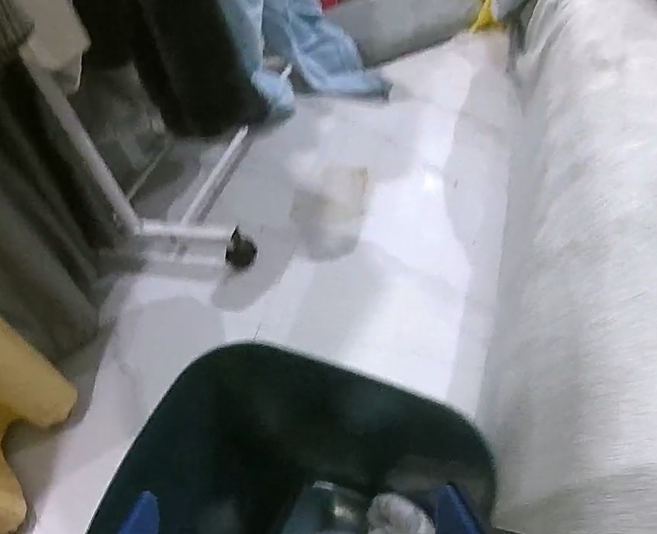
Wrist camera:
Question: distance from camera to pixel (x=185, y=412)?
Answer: 12.2 inches

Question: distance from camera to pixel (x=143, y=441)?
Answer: 11.0 inches

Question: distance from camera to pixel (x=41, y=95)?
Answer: 21.9 inches

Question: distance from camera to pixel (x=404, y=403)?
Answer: 11.2 inches

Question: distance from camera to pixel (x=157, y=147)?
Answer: 37.5 inches

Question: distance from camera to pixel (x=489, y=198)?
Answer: 30.9 inches

